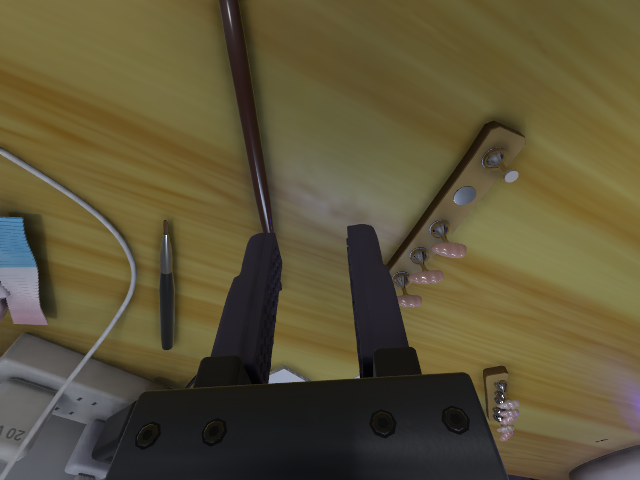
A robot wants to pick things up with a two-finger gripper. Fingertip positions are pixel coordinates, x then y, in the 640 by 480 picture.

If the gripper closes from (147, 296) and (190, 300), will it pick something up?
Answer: Yes

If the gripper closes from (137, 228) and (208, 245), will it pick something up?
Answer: No

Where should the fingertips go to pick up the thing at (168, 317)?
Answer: [[145, 287], [192, 295]]

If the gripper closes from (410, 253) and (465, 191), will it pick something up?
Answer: No

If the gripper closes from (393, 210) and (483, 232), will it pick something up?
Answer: Yes

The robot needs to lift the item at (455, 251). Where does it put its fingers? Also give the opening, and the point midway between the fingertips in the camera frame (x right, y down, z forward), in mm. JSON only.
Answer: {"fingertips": [[409, 221], [462, 231]], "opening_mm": 34, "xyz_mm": [68, -8, 192]}

